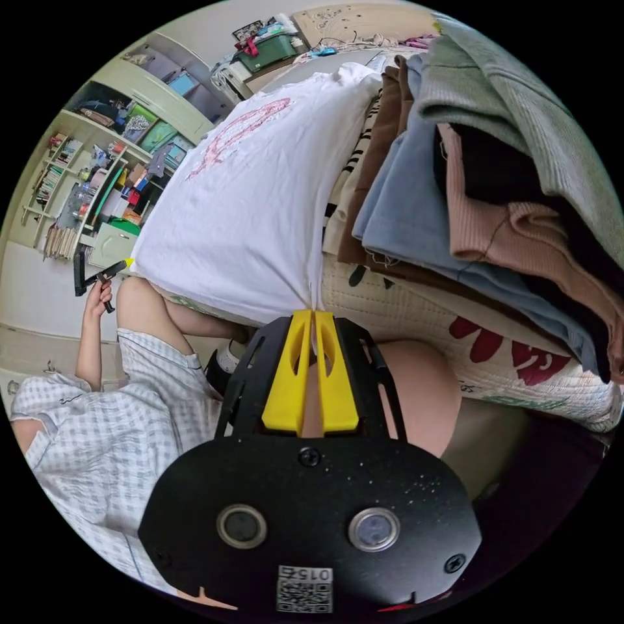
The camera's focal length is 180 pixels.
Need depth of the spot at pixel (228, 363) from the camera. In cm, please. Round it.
The camera is 78 cm from the spot at pixel (228, 363).
